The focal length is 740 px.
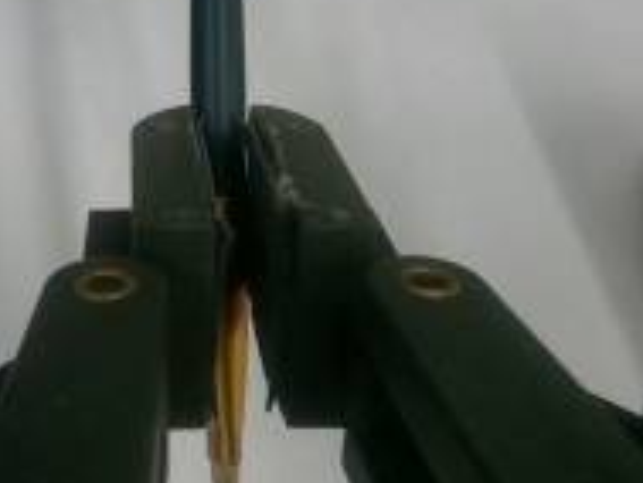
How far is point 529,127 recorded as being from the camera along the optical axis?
23.6 cm

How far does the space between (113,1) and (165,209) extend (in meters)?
0.156

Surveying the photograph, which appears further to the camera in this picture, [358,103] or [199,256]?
[358,103]

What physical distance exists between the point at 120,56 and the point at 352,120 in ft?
0.232

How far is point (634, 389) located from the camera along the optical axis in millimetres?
216

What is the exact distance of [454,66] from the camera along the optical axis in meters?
0.238

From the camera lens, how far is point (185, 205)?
83 millimetres

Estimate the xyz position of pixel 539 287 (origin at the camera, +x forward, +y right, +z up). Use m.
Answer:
(0.218, 0.057, -0.012)

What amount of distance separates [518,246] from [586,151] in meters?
0.041

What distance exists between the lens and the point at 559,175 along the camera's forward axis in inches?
9.19

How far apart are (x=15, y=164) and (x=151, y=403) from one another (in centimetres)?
14.9

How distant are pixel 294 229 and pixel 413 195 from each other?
14.0 cm

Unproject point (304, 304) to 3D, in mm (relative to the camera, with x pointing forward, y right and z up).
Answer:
(82, -2, -7)

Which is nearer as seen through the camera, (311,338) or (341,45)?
(311,338)

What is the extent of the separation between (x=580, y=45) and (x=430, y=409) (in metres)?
0.214

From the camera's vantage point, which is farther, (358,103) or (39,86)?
(358,103)

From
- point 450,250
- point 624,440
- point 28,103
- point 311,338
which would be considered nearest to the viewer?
point 624,440

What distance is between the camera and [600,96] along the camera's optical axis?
247 millimetres

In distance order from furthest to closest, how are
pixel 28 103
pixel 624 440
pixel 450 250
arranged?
1. pixel 450 250
2. pixel 28 103
3. pixel 624 440

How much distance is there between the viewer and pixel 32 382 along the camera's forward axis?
6.0 centimetres

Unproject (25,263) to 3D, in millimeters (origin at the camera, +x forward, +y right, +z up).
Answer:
(181, -76, -6)

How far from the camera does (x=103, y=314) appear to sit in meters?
0.069

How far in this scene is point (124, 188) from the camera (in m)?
0.194
